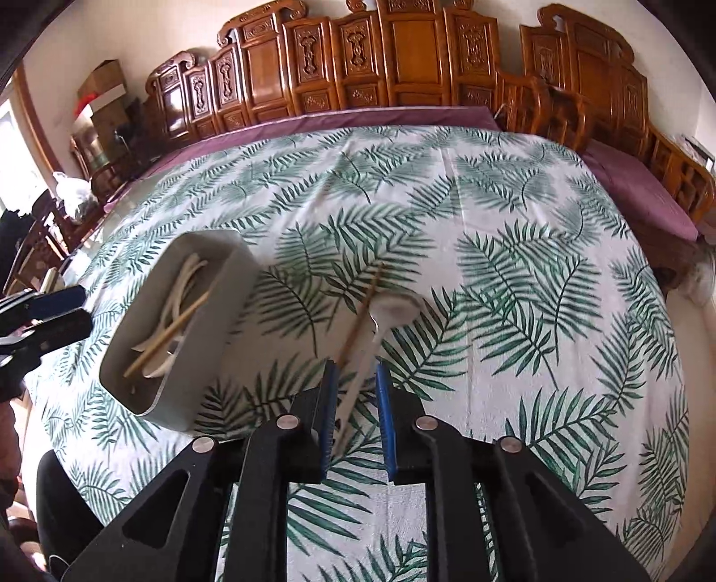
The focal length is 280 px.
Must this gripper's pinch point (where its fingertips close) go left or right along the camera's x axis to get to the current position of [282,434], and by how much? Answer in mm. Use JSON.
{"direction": "left", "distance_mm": 22}

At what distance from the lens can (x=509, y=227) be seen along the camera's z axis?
28.1 centimetres

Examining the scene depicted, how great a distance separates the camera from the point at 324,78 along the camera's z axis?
909 millimetres

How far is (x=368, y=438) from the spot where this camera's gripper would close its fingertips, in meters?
0.081

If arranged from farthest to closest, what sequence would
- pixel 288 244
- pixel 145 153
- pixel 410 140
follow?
1. pixel 145 153
2. pixel 410 140
3. pixel 288 244

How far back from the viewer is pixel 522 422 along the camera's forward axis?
0.166 meters

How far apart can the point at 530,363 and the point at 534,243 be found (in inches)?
5.89

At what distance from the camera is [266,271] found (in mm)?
295

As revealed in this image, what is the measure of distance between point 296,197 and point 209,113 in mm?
1365

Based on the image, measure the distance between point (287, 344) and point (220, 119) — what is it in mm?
1520

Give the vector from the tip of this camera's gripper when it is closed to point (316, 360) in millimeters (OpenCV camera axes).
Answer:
(-34, 11, 95)

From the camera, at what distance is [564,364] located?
0.597 feet

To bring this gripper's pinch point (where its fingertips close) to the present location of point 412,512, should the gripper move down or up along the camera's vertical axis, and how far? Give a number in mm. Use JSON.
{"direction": "down", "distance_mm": 106}

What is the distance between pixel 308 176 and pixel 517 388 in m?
0.410

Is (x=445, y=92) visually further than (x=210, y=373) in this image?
Yes

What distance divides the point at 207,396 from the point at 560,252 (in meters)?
0.397

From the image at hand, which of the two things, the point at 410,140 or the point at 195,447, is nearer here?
the point at 195,447

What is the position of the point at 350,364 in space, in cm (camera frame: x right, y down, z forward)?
(-0.5, 5.0, 21.8)

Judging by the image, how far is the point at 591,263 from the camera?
233 millimetres

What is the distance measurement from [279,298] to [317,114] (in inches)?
42.73

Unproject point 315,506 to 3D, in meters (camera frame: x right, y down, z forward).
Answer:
(-0.029, 0.145, 0.155)

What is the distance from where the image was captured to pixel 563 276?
231 millimetres

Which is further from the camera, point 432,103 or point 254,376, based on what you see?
point 432,103

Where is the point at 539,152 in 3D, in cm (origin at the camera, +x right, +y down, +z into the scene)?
(35.5, -29.0, 38.9)

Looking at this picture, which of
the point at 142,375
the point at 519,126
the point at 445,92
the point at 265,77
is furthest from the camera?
the point at 265,77

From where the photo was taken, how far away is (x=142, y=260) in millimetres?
373

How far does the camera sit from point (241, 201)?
1.324ft
